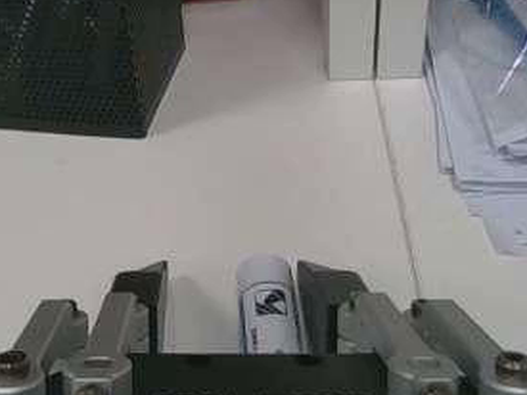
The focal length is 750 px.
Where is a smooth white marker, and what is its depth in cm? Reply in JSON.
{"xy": [263, 305], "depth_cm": 20.5}
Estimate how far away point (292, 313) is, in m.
0.204
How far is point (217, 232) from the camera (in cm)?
25.1
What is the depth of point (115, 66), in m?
0.280
